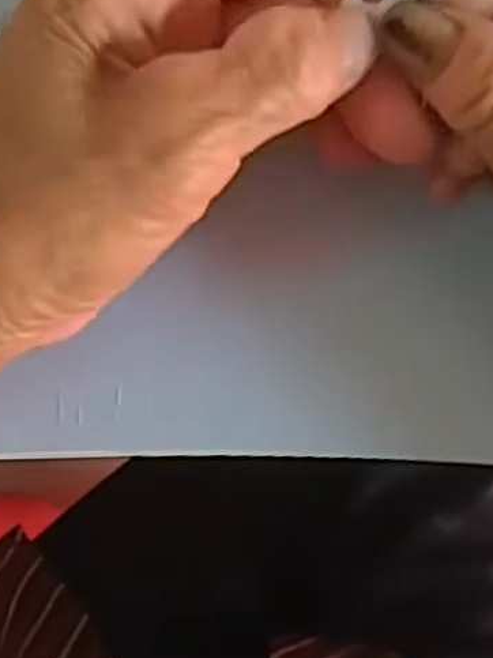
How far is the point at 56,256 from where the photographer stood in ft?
0.632

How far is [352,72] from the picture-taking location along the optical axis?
0.215m

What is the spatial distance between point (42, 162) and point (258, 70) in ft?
0.148

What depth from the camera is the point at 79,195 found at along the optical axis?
0.621 ft

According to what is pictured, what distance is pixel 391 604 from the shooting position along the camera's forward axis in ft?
1.242

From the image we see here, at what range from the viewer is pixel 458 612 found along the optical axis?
0.379m

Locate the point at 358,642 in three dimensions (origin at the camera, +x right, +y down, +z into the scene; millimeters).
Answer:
(42, 116, 372)

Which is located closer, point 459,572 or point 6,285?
point 6,285

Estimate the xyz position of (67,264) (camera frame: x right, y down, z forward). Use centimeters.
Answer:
(-3.5, -1.2, 19.5)

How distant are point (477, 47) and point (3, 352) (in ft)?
0.381

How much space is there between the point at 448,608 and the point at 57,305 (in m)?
0.238

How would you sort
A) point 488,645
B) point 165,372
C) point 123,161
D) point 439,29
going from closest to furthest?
point 123,161, point 439,29, point 165,372, point 488,645

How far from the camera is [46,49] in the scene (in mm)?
194

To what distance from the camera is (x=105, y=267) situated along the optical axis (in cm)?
19.8

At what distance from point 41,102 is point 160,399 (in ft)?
0.315

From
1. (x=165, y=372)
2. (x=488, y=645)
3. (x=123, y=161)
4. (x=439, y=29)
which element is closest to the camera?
(x=123, y=161)

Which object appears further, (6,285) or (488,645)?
(488,645)

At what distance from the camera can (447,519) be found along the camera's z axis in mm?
392

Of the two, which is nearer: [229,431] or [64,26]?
[64,26]

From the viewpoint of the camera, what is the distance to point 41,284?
197 mm

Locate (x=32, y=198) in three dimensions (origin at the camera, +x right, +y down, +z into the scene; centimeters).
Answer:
(-4.0, -2.5, 19.0)

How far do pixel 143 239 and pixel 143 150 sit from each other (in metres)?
0.018

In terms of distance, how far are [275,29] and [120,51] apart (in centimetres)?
3.2
